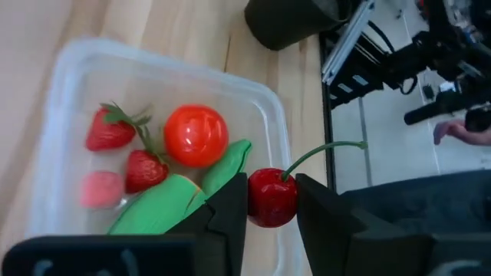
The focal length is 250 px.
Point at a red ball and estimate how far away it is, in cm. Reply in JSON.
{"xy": [196, 136], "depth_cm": 22.0}
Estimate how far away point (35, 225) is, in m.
0.185
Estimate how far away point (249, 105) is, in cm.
33.4
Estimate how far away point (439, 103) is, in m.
0.471
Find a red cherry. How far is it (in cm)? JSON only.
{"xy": [271, 197], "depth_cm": 9.6}
